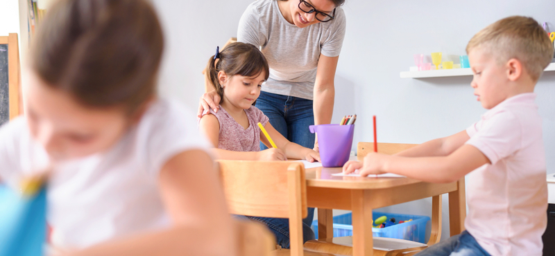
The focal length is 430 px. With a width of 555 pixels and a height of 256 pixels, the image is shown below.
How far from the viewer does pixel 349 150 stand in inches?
47.9

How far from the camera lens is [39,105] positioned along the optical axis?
358 millimetres

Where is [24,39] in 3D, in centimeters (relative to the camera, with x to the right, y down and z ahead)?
(-131, -46, 225)

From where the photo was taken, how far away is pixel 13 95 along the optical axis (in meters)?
2.20

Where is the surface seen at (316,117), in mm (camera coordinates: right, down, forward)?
(155, -40, 1742)

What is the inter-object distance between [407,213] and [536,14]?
125 centimetres

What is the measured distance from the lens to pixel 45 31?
1.12ft

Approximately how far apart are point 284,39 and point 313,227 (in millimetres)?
1317

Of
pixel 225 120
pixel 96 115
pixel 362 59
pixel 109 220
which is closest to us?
pixel 96 115

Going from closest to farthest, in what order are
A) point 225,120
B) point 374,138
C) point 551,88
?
point 374,138, point 225,120, point 551,88

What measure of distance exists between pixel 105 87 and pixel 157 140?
0.24ft

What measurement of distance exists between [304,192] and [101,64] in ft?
2.06

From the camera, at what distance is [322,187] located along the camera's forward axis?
3.42 feet

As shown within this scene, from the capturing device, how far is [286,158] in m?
1.31

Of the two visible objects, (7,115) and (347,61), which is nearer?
(7,115)

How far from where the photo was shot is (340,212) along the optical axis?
8.71 feet

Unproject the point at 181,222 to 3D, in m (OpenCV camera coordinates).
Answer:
(-0.08, 0.08, 0.35)

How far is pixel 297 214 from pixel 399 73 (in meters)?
1.79

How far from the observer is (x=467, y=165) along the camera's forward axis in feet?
2.82

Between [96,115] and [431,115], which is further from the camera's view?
[431,115]

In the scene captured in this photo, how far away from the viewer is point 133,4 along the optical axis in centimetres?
36

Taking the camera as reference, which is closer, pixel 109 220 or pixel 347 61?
pixel 109 220

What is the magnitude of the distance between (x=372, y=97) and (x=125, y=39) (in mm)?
2375
